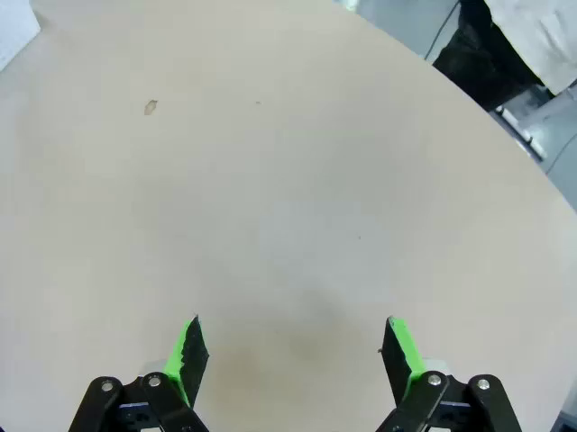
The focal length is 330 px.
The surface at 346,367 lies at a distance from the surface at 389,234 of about 11.6 centimetres.
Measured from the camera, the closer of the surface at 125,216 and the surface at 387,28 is the surface at 125,216.
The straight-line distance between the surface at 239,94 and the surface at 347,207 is 13.8 centimetres.
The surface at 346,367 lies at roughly 24.4 centimetres from the camera.
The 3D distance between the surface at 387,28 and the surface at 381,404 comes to 166.3 centimetres.
